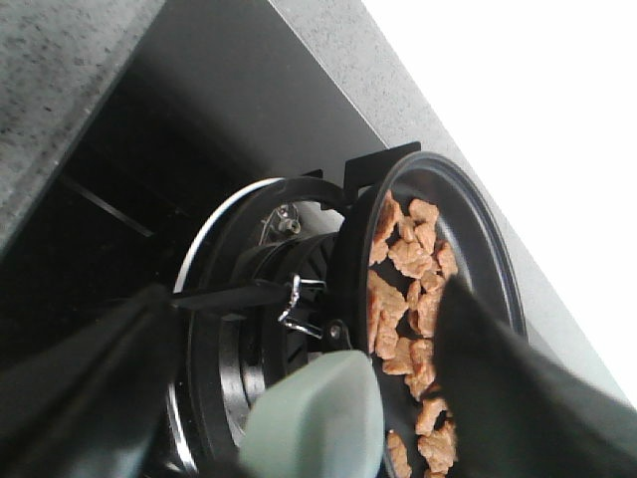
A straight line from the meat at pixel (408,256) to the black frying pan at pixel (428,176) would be 4.2 centimetres long.
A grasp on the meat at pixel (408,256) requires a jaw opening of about 1.9 centimetres.
